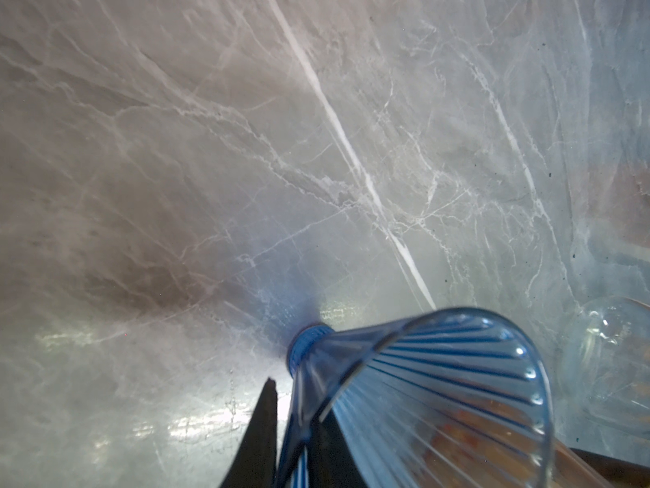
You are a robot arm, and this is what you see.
Query: For this image, determine the depth of pixel column 46, row 359.
Result: 8.8 cm or so.
Query: What is the distance between the camera and pixel column 574, row 358?
Result: 31.6 cm from the camera.
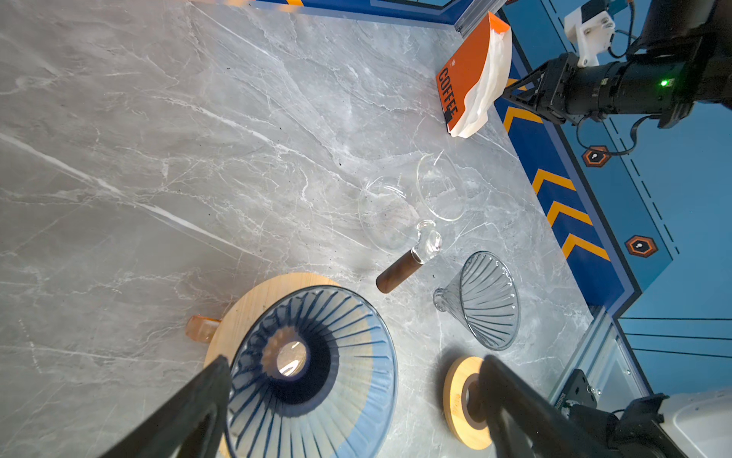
Query: For this image, determine the depth of pixel column 364, row 119.
Result: 40.6 cm or so.
Query: What is the distance between the camera and pixel column 106, row 251?
Result: 22.4 cm from the camera.
